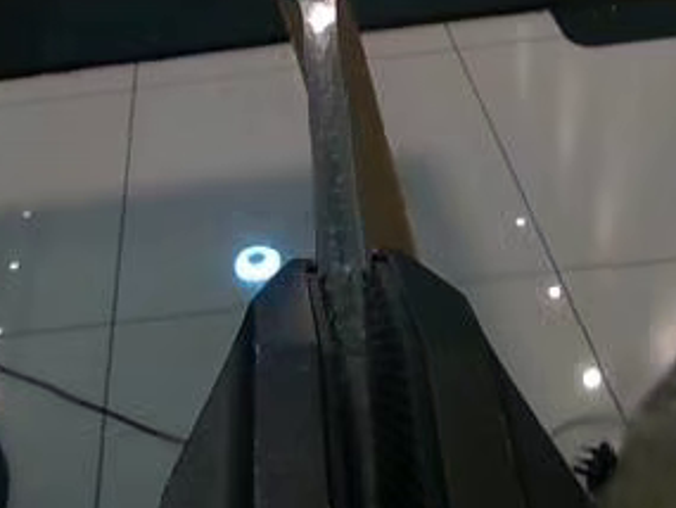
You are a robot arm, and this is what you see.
viewer distance to the spot at x=195, y=442: 9 centimeters.
direct distance the spot at x=254, y=388–the spot at x=641, y=324: 114 centimeters.
the spot at x=515, y=221/the spot at x=254, y=388 closer to camera: The spot at x=254, y=388.
the spot at x=295, y=376 depth value: 8 centimeters.
extra camera distance the spot at x=627, y=324 compared to the spot at x=418, y=324: 108 centimeters.
range to the spot at x=641, y=324: 116 centimeters.
